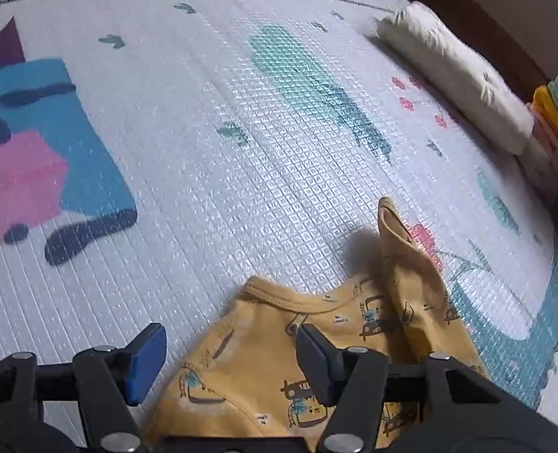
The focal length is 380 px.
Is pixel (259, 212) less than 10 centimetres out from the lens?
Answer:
no
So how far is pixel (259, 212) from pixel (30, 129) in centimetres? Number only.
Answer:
16.5
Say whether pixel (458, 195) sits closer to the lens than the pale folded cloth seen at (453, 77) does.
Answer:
yes
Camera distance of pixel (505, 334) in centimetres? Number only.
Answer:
31.2
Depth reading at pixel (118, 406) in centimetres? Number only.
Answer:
6.3
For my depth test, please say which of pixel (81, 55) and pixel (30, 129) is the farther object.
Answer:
pixel (81, 55)
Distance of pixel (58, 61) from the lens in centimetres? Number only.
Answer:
24.0
